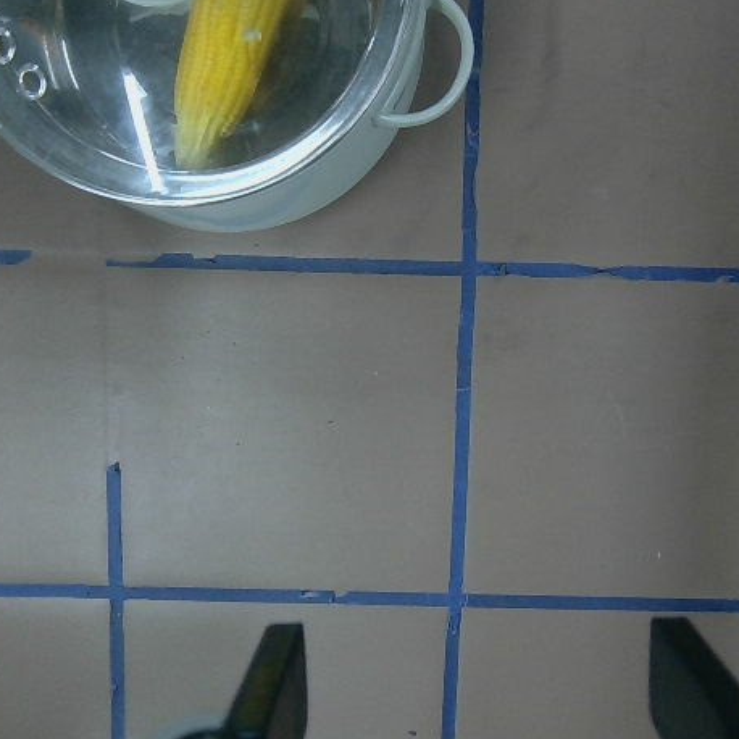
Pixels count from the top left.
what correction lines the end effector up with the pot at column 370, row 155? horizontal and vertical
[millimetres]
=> left: 42, then up: 165
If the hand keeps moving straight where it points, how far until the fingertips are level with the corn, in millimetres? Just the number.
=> 270
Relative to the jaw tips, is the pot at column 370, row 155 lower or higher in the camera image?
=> higher
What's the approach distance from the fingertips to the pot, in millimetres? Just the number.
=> 297
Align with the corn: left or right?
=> left
